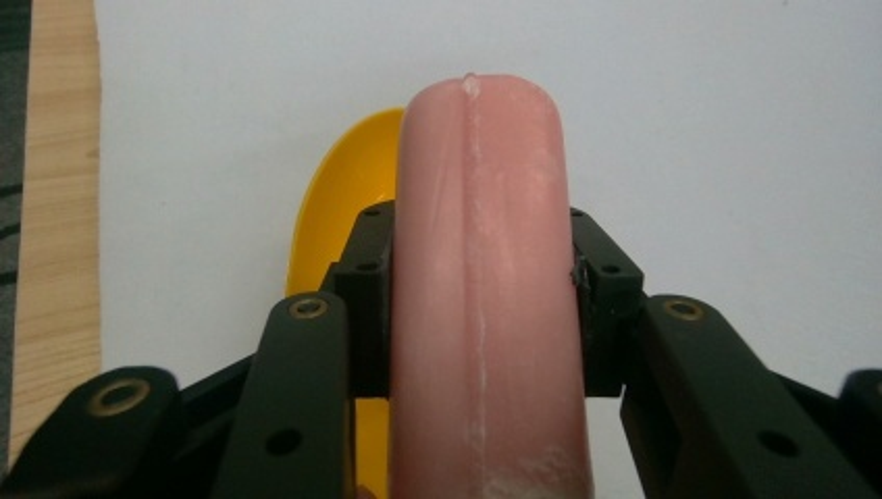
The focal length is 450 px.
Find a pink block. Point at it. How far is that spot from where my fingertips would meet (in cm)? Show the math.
Where the fingertips would meet: pixel (461, 230), depth ≈ 10.8 cm
Pink block: pixel (487, 402), depth ≈ 7.0 cm
Ahead = object depth − fingertip depth = 7.0 − 10.8 = -3.8 cm
Right of the fingertips ≈ 0.3 cm
Down from the fingertips ≈ 2.8 cm
Straight-line distance = √(ahead² + right² + down²) = √((-3.8)² + 0.3² + 2.8²) = 4.7 cm
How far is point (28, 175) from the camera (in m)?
0.187
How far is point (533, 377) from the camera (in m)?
0.072
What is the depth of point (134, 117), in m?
0.191
